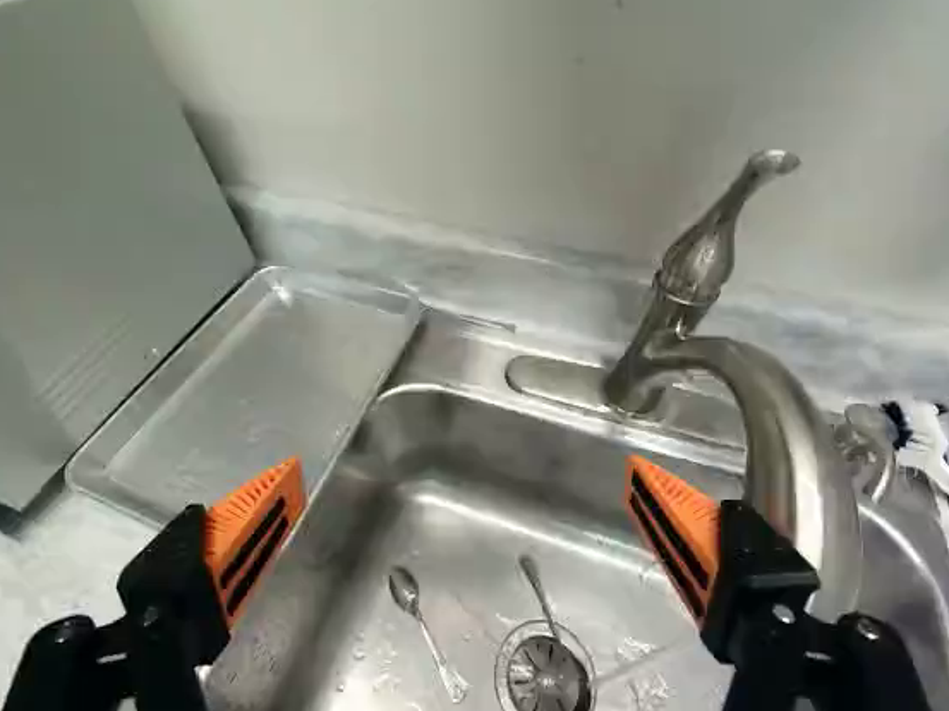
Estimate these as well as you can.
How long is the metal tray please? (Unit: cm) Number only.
33.0
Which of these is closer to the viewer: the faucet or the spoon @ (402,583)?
faucet
